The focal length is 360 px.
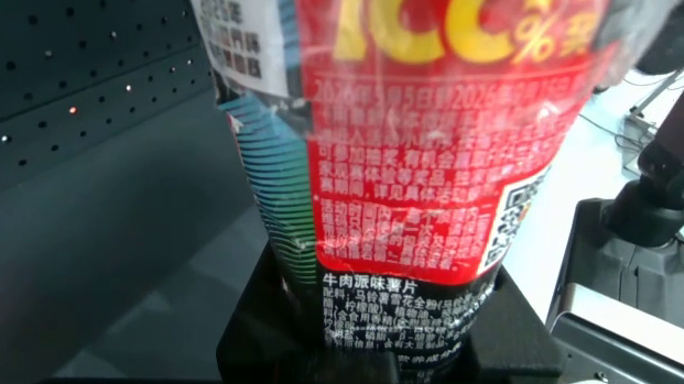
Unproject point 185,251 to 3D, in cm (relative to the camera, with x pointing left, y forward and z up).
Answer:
(11.4, 26.2, -4.3)

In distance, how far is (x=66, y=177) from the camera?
277 mm

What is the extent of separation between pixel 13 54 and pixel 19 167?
8.1cm

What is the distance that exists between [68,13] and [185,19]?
9.9cm

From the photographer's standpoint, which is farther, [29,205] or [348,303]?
[29,205]

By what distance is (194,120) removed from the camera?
35.7cm

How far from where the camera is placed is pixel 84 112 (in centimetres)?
27.7

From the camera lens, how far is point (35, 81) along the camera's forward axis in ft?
0.776

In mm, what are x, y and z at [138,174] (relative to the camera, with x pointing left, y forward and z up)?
(169, 298, 15)

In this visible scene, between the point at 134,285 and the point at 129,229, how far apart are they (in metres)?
0.047

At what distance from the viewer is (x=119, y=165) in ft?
0.982

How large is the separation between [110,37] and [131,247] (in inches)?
6.19

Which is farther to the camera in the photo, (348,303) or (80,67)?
(80,67)

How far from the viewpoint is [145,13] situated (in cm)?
28.2

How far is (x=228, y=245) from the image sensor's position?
275 millimetres

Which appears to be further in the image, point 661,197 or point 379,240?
point 661,197

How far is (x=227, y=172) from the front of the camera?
1.072 ft
